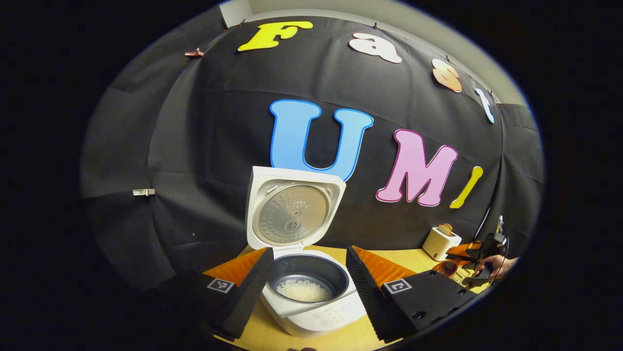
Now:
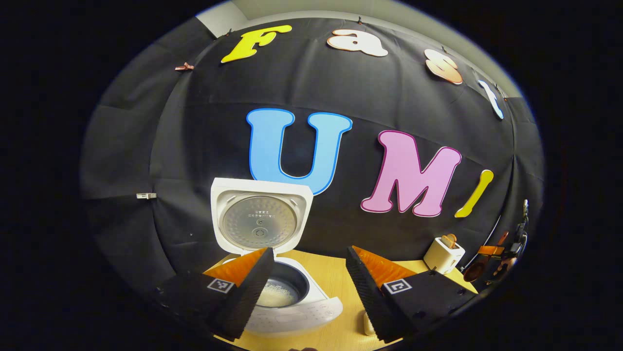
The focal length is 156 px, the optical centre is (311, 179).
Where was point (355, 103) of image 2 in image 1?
[375, 102]
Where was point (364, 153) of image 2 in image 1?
[381, 148]
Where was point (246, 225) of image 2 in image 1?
[281, 217]
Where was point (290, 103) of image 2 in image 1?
[317, 97]
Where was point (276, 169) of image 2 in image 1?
[299, 161]
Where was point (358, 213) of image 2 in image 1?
[372, 203]
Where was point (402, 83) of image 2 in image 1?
[413, 88]
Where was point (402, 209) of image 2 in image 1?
[409, 199]
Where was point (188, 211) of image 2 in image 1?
[191, 209]
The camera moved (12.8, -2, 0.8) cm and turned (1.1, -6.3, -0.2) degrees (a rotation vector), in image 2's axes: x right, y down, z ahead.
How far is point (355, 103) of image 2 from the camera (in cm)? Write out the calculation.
In image 1: (375, 102)
Lens distortion: too large to triangulate
Depth by eye ≈ 40.1 cm
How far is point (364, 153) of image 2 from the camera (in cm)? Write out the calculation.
In image 1: (381, 148)
Lens distortion: too large to triangulate
Depth by eye ≈ 44.2 cm
